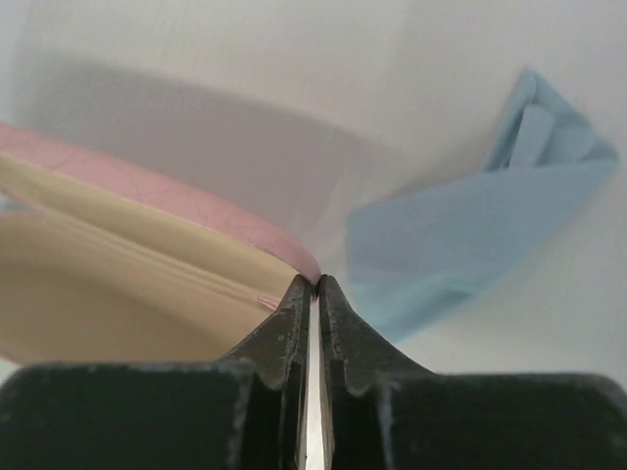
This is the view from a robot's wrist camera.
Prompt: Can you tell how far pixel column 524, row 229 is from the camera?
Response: 0.167 m.

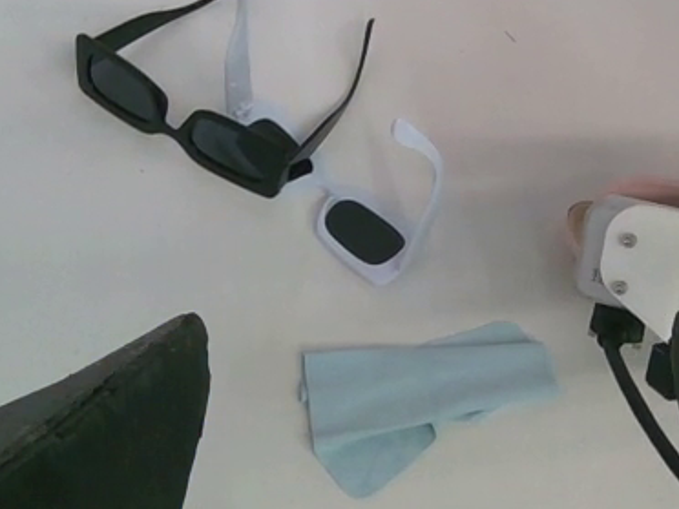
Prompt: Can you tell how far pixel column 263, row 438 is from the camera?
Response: 0.409 m.

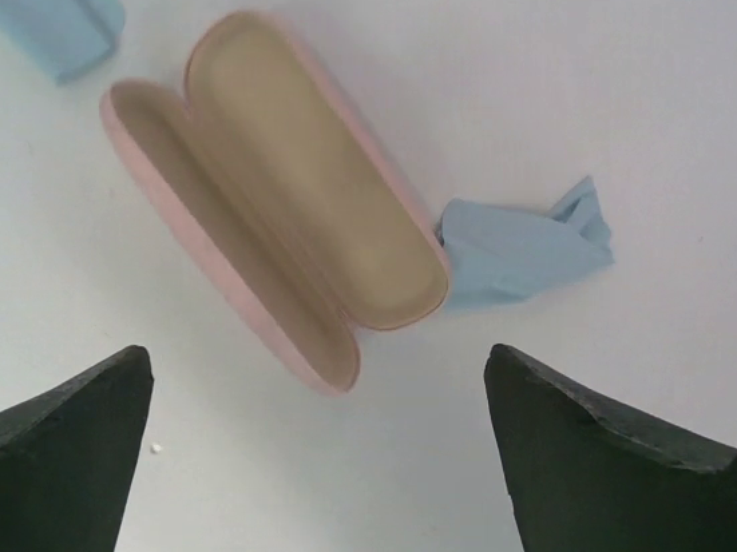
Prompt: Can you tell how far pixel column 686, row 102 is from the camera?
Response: 0.399 m.

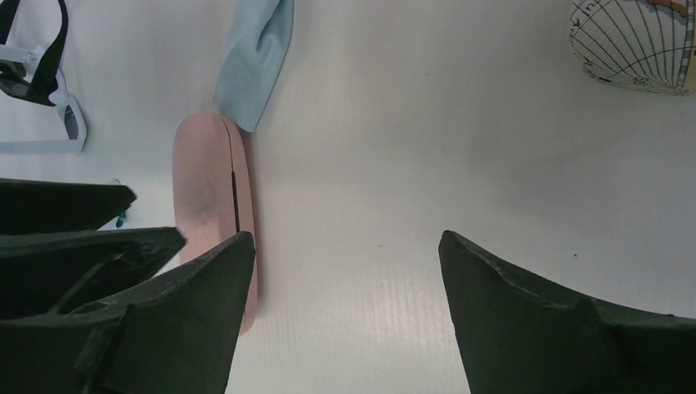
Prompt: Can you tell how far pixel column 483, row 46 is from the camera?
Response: 0.160 m.

